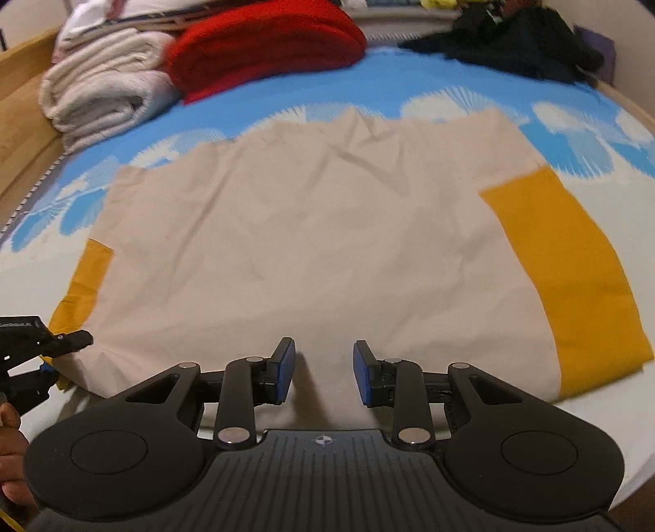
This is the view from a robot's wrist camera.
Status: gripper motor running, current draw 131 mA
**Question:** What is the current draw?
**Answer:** 131 mA

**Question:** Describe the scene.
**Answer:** A beige cloth with mustard-yellow panels at its sides is spread out on a bed with a blue and white patterned sheet. Rolled white towels or blankets and a folded red textile sit at the far left, with dark fabric at the far right. A black gripper fills the bottom of the view, and part of a hand and another black device show at the left edge.

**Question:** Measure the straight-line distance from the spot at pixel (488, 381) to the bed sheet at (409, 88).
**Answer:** 673mm

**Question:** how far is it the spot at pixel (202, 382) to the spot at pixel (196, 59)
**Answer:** 933mm

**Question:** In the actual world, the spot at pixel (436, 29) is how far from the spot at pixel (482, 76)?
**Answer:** 626mm

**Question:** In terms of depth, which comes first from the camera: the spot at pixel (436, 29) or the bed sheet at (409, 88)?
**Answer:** The bed sheet at (409, 88)

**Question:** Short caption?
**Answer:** Gripper facing a beige and yellow cloth on a bed

